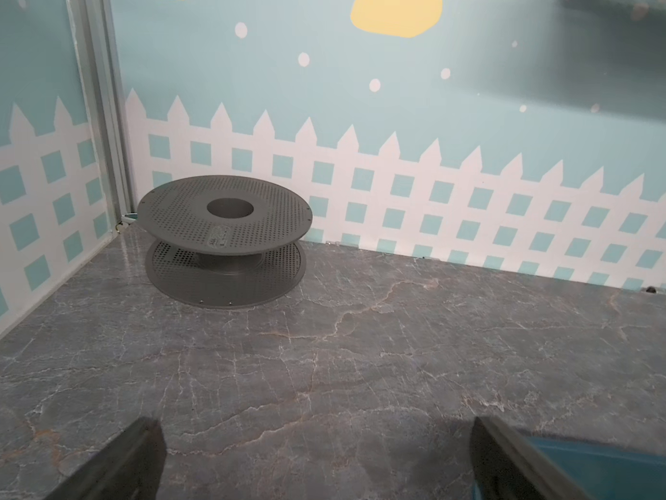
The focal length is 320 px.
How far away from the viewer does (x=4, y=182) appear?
0.298 m

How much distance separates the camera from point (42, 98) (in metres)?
0.330

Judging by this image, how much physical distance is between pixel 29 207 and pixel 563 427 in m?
0.565

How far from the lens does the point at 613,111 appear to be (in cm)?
45.2

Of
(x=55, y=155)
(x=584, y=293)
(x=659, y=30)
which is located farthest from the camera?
(x=584, y=293)

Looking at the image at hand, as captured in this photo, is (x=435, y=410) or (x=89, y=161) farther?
(x=89, y=161)

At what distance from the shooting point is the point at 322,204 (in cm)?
50.1

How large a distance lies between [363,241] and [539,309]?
0.253 m

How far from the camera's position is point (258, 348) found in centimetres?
29.8

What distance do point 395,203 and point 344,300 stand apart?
19.1cm

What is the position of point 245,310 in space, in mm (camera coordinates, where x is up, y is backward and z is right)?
(-60, -338, -94)

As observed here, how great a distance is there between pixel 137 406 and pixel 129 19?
42.2cm

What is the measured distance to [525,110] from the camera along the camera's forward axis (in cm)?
44.9

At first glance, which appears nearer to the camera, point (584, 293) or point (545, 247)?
point (584, 293)

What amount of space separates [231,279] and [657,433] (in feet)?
1.421

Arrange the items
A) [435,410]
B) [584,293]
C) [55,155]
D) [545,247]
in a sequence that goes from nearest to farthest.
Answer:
1. [435,410]
2. [55,155]
3. [584,293]
4. [545,247]

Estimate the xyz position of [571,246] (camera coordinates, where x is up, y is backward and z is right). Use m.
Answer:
(0.005, -0.544, 0.379)

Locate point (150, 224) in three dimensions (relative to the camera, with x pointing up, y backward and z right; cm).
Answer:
(2.4, -31.4, -18.5)

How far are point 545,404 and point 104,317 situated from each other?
1.385 feet

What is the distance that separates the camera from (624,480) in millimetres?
215

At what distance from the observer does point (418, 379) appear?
0.305 metres

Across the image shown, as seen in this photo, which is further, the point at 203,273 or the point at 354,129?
the point at 354,129

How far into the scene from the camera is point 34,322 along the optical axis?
273 millimetres
